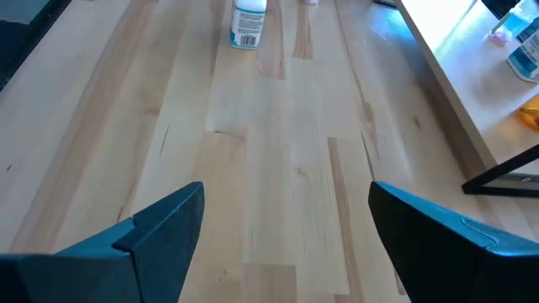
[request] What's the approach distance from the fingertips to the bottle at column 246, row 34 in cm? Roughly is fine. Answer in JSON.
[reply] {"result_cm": 27}
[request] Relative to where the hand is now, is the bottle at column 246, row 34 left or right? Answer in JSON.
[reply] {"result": "left"}
